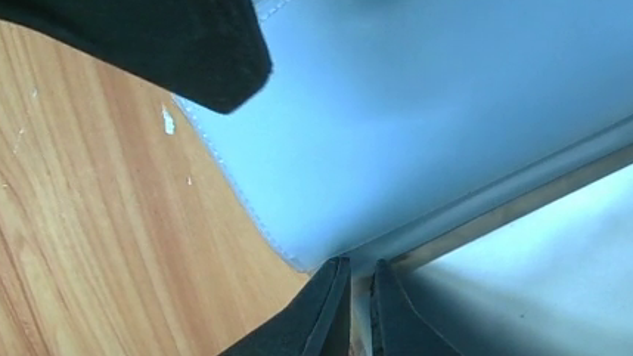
The horizontal offset in the image from the tool tip to the card holder seen at (503, 135) is 2.9 cm to the right.
